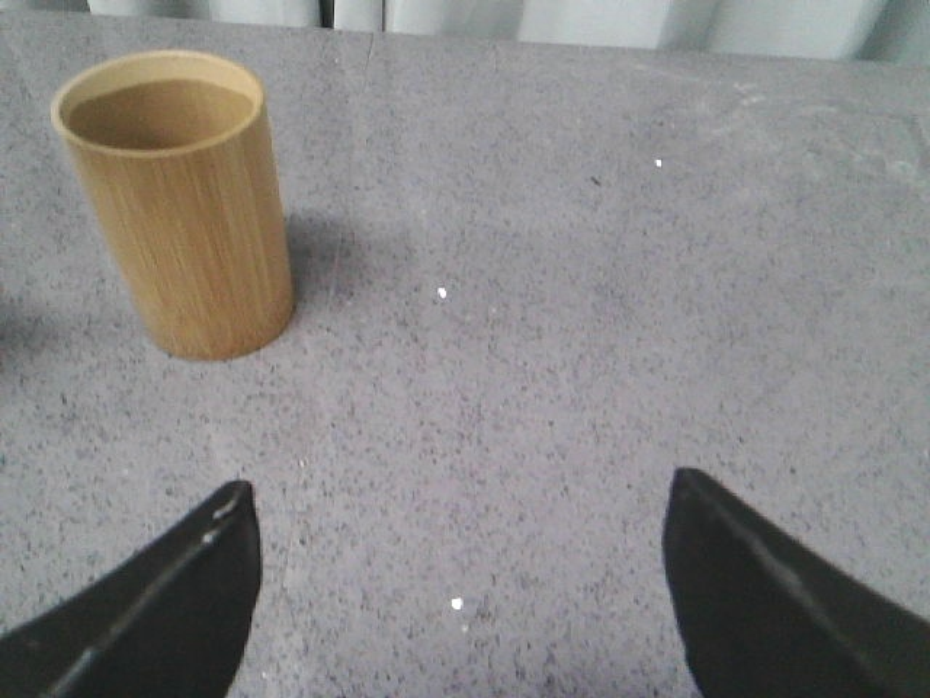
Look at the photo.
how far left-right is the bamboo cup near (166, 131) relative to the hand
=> The lateral shift required before the jaws line up with the bamboo cup is 14.1 centimetres left.
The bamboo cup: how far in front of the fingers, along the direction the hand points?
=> Only counting the approach direction, the bamboo cup is forward of the fingertip plane by 24.6 centimetres.
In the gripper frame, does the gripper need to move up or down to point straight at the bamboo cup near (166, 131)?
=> In the gripper's frame, pointing straight at the bamboo cup near (166, 131) requires the gripper to move up.
